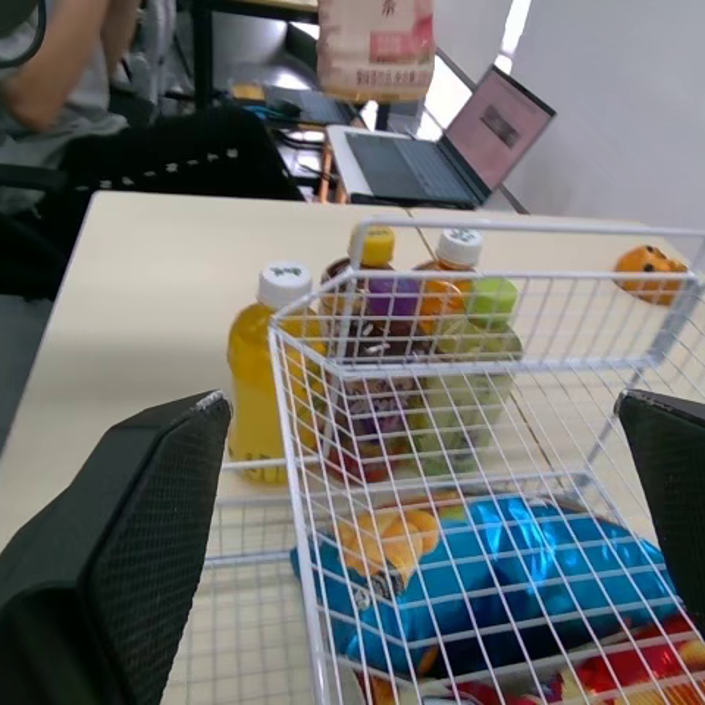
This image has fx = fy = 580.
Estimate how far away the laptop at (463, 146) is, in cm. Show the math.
Physical span ≈ 36.2 cm
Opposite edges: (372, 189), (548, 107)
Apparent span = √((548 − 372)² + (189 − 107)²) = 194 px
Distance = focal length × physical span / apparent span = 580 × 36.2 / 194 = 108.2 cm
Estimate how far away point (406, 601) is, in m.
0.26
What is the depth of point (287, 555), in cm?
36.7
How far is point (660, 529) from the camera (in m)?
0.09
